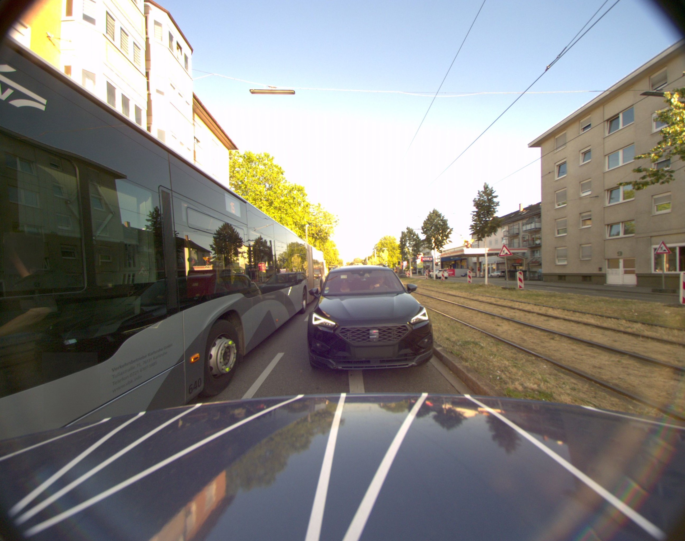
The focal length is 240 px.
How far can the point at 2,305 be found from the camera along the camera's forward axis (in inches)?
57.8

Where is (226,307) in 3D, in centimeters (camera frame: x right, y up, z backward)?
(-159, -46, -327)

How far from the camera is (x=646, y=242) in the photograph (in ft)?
53.5

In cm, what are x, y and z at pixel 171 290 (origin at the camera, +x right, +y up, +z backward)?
(-162, -17, -225)

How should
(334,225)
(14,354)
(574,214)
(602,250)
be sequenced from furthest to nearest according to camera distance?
(334,225) > (574,214) > (602,250) > (14,354)

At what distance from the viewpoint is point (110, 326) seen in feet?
5.55

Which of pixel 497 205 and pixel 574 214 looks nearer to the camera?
pixel 497 205

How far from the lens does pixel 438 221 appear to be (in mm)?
26084

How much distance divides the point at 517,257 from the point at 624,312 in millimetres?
49375

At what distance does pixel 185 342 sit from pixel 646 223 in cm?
2638

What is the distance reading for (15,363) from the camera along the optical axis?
1420 mm

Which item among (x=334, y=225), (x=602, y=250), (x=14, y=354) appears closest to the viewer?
(x=14, y=354)

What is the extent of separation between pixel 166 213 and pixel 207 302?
47.5 inches

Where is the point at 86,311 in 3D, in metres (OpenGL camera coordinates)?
(-1.87, -0.28, -1.75)

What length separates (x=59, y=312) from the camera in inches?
60.7

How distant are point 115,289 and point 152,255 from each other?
0.36 m

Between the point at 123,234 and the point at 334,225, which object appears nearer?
the point at 123,234

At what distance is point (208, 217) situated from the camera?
9.74 ft

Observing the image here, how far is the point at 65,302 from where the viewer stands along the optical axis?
64.6 inches

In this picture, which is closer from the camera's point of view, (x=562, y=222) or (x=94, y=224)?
(x=94, y=224)

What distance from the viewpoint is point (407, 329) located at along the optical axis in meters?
3.09

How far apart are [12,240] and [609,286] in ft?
92.2

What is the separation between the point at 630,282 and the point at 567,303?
13.6 metres
